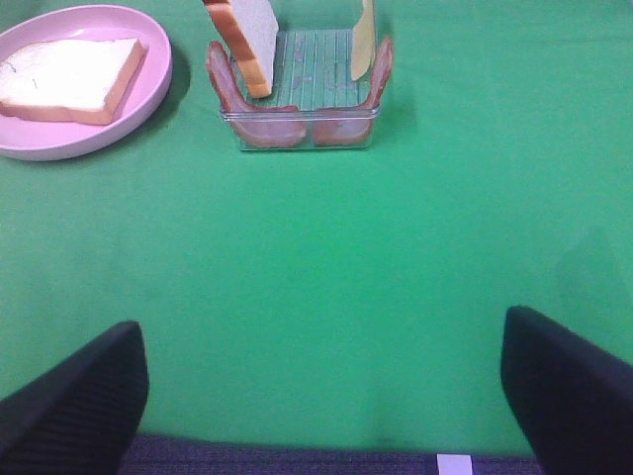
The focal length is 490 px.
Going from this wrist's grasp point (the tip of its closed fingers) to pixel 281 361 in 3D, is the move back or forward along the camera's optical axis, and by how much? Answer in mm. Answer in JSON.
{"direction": "forward", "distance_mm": 213}

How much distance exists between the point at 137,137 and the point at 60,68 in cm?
10.7

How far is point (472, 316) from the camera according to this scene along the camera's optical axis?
342 millimetres

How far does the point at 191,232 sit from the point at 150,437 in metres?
0.152

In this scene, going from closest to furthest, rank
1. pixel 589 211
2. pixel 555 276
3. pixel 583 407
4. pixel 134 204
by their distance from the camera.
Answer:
pixel 583 407 < pixel 555 276 < pixel 589 211 < pixel 134 204

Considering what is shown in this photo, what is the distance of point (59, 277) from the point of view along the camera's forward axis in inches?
15.03

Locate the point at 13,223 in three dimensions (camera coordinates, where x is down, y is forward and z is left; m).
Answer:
(0.003, 0.414, 0.251)

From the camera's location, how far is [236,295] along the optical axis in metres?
0.363

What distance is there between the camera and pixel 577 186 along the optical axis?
0.396 metres

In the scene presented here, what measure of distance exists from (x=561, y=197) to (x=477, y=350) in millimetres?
149

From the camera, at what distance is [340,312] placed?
350mm

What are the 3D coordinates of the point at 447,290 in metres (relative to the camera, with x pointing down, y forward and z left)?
(0.051, 0.354, -0.093)

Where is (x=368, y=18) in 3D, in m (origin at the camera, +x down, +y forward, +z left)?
(-0.185, 0.459, -0.048)

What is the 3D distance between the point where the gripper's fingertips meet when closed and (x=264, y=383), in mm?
222

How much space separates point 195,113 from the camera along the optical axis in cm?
47.2

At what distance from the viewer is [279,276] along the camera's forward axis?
1.211 ft

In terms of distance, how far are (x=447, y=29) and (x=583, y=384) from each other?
0.493 m

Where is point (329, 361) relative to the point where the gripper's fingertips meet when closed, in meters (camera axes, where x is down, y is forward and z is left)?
(0.064, 0.210, -0.009)

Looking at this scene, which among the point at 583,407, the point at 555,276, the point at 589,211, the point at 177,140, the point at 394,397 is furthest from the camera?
the point at 177,140

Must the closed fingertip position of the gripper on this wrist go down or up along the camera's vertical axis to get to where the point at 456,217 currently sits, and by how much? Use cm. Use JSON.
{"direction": "up", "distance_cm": 3.3}

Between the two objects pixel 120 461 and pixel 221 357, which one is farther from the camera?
pixel 221 357

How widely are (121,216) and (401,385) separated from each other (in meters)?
0.258

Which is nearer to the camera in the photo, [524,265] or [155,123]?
[524,265]

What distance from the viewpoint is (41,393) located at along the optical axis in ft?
0.278

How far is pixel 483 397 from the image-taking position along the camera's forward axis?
31.2 cm

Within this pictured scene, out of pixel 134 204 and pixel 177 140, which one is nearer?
pixel 134 204

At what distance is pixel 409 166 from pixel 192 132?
0.660ft
